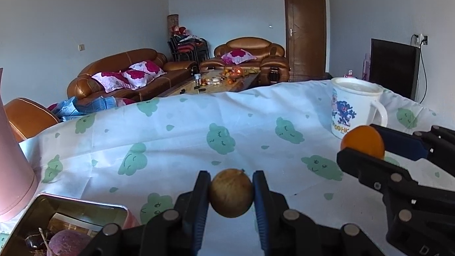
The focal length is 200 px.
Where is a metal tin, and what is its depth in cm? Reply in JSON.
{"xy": [82, 204], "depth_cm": 15.0}
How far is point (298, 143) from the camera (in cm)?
31.5
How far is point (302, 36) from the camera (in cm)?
370.6
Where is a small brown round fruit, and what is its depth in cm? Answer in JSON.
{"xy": [231, 193], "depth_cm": 9.9}
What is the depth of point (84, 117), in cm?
31.5
